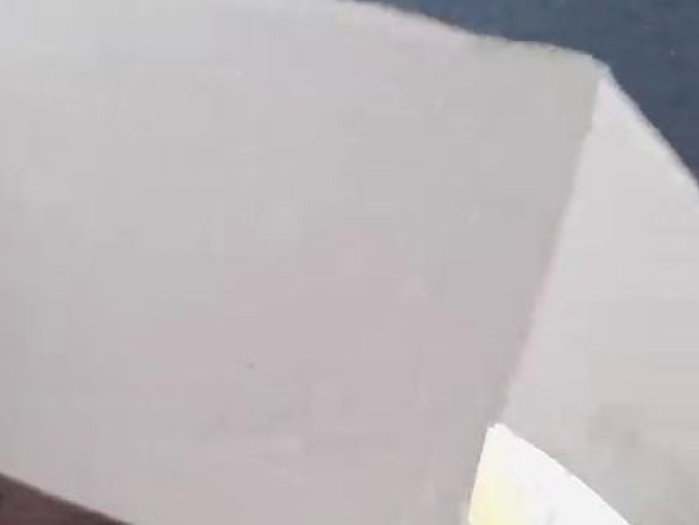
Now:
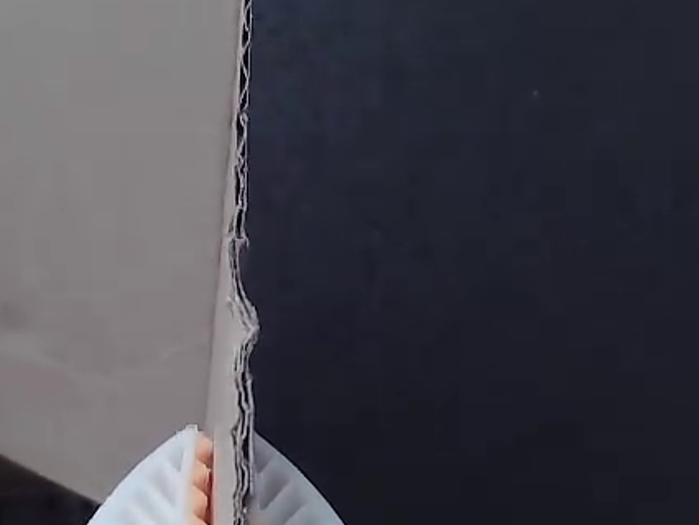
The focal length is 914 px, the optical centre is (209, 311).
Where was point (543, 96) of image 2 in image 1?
hidden
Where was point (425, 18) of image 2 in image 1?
hidden
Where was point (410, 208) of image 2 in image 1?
hidden
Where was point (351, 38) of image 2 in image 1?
hidden
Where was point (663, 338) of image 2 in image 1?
out of view
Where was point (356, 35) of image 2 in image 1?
hidden
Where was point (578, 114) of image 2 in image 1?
hidden
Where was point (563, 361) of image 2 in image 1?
hidden
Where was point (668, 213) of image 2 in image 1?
out of view
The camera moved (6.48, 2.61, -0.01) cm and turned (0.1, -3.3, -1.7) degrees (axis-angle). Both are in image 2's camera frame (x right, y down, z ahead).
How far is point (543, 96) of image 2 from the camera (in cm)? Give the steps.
Same point in image 1: hidden, so can't triangulate
Depth by eye ≈ 29.1 cm
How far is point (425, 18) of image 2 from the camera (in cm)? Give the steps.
Same point in image 1: hidden, so can't triangulate
Depth by eye ≈ 31.3 cm
